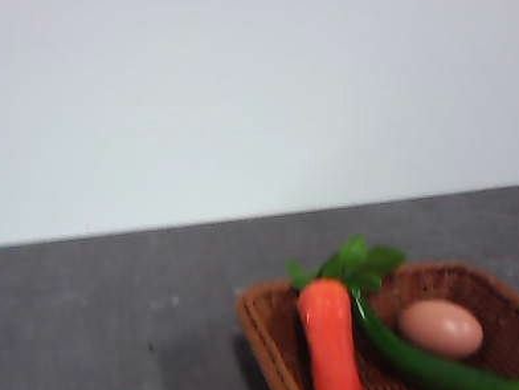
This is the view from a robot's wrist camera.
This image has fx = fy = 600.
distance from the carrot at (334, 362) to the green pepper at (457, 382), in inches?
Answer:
approximately 3.1 inches
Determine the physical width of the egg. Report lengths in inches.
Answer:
approximately 1.6 inches
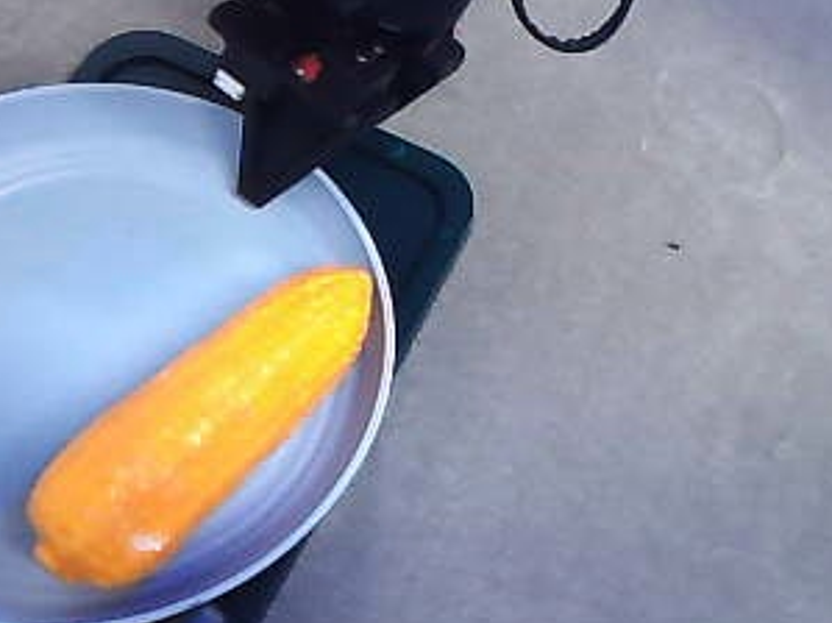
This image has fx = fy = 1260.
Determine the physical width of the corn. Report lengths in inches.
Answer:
approximately 1.8 inches
